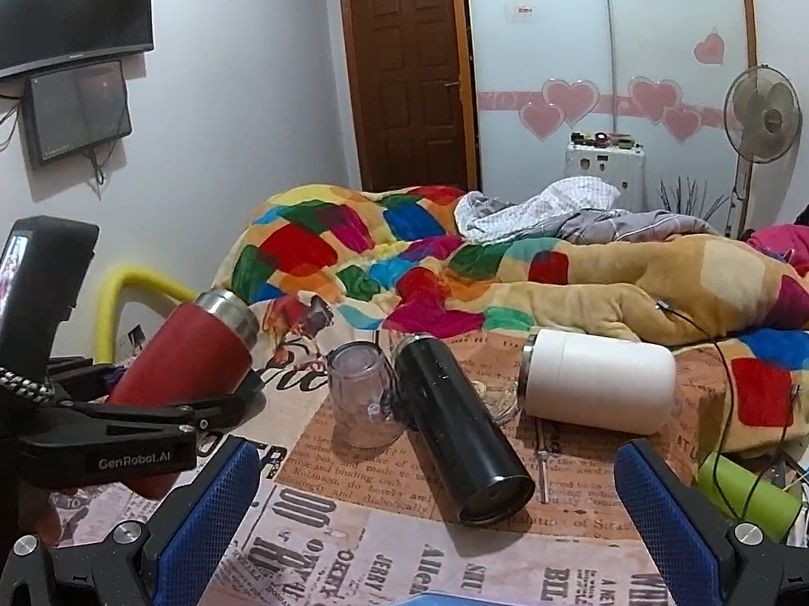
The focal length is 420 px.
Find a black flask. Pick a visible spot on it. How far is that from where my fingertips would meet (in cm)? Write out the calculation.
Where the fingertips would meet: at (436, 442), depth ≈ 12.9 cm
Black flask: at (464, 427), depth ≈ 32.7 cm
Ahead = object depth − fingertip depth = 32.7 − 12.9 = 19.8 cm
Right of the fingertips ≈ 2.3 cm
Down from the fingertips ≈ 4.4 cm
Total distance = √(ahead² + right² + down²) = √(19.8² + 2.3² + 4.4²) = 20.4 cm
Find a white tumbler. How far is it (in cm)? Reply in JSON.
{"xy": [597, 379], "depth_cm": 33.9}
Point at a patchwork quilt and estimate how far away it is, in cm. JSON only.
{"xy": [447, 277], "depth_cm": 88.1}
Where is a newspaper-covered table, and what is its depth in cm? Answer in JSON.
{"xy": [447, 585], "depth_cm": 27.2}
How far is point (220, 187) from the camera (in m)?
1.710
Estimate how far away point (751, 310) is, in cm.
57.1
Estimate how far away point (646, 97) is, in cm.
170.8
